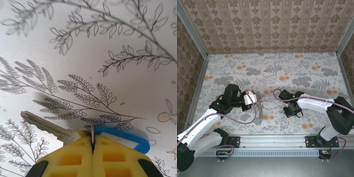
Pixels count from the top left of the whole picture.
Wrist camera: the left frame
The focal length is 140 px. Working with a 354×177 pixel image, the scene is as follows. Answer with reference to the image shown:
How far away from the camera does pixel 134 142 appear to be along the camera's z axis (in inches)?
4.16

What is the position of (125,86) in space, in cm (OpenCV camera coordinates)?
(2.3, -0.1, 9.0)

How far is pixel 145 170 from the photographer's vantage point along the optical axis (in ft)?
0.179

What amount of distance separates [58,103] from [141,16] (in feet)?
0.231

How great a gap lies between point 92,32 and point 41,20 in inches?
1.10

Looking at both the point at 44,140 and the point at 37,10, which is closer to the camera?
the point at 37,10

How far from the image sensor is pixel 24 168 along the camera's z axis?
11.7 cm

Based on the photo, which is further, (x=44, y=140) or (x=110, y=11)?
(x=44, y=140)

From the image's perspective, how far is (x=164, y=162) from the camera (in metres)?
0.114

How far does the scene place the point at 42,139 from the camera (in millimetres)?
106

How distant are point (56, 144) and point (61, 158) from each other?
0.041m

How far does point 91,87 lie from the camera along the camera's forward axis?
90mm

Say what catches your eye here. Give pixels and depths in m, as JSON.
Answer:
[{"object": "floral-patterned table", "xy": [130, 66], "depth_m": 0.085}]

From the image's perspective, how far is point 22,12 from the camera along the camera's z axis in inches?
2.96

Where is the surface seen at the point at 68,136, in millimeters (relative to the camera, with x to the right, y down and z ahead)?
(-14, 34, 101)

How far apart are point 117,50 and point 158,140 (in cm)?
7.4

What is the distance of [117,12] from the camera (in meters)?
0.075
